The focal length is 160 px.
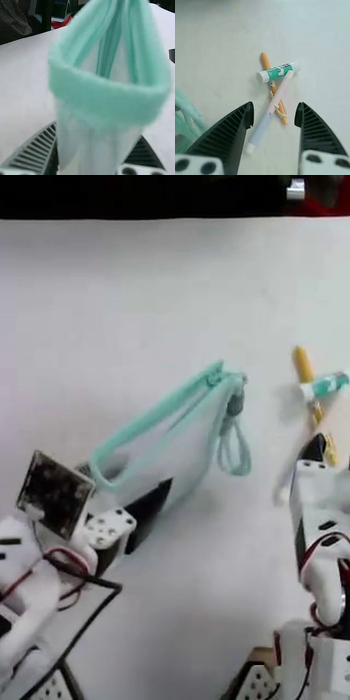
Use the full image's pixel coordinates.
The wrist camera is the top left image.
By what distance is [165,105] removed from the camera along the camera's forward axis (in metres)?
0.304

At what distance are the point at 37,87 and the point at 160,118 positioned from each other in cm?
23.7

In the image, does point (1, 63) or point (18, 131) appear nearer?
point (18, 131)

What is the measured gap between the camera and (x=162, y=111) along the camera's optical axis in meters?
0.296

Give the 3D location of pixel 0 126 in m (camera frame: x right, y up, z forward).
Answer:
(-0.149, -0.068, 0.275)

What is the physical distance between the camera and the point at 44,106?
302mm

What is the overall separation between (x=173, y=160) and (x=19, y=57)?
1.228 feet

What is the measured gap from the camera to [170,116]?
0.289 metres

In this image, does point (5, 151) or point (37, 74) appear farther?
point (37, 74)

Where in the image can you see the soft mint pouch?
(106, 91)

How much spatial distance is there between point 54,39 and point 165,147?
1.182ft

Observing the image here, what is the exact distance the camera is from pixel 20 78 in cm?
35.1

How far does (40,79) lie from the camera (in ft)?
1.145

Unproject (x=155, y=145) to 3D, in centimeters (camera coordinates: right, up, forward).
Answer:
(10.1, -8.8, 25.5)

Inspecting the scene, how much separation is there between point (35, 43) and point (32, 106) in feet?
0.685

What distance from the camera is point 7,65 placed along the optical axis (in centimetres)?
38.1

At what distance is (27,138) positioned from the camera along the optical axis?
26.1cm
